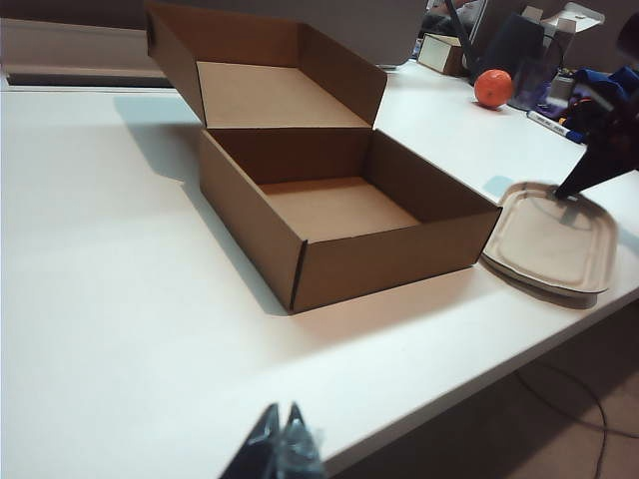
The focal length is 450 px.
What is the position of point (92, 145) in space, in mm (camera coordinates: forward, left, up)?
(472, 244, 99)

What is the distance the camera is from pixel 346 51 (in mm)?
536

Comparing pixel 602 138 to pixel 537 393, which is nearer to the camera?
pixel 602 138

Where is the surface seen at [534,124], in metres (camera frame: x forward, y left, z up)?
(0.951, -0.431, 0.243)

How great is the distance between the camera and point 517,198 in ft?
1.790

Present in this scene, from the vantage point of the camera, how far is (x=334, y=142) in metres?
0.499

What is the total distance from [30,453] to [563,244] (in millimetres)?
491

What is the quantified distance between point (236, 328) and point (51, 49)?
537 millimetres

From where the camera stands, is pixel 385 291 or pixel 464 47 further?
pixel 464 47

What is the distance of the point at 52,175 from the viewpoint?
0.410 meters

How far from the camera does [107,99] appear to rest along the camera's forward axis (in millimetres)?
579

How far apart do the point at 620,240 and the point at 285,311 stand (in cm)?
45.1

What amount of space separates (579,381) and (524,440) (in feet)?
1.045

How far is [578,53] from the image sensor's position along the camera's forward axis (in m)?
1.283

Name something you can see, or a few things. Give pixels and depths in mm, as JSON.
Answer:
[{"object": "orange ball", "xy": [493, 88], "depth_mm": 947}, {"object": "off-white lid", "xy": [552, 238], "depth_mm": 498}]

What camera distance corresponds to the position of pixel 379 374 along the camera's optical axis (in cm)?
29.9

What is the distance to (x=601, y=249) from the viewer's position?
48.1cm

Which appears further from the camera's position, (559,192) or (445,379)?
(559,192)
